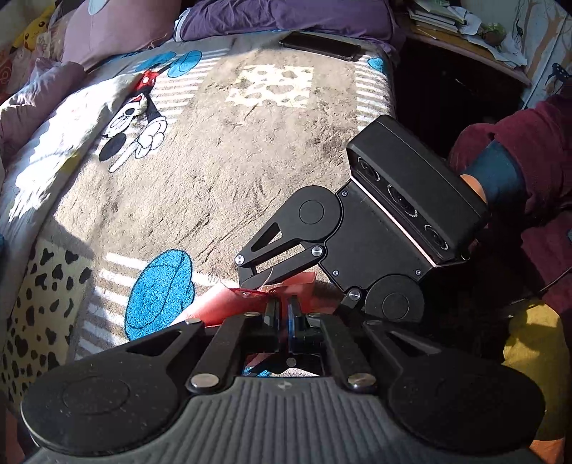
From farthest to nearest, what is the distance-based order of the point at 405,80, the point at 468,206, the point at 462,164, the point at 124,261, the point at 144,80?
the point at 405,80 > the point at 144,80 > the point at 462,164 > the point at 124,261 > the point at 468,206

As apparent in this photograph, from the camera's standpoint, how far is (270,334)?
10.6cm

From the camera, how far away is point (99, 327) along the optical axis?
249mm

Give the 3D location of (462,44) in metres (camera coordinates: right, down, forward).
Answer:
(0.557, -0.602, 0.520)

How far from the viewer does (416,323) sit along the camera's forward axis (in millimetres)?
147

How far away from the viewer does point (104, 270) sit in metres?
0.281

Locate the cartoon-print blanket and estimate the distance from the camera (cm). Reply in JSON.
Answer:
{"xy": [222, 150], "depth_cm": 34.1}

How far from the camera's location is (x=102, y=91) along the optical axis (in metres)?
0.450

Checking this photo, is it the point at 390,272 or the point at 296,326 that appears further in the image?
the point at 390,272

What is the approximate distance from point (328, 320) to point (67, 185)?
0.496 metres

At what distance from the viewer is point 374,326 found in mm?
95

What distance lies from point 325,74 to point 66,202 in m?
0.504

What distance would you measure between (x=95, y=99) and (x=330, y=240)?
628 mm

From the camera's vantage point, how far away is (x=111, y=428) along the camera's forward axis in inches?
1.30

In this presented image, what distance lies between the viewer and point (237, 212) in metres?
0.297

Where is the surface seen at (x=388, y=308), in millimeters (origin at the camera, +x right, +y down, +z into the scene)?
(66, 45, 155)

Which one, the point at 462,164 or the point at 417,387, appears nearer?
the point at 417,387

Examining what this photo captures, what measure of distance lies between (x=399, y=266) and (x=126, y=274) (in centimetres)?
28.7
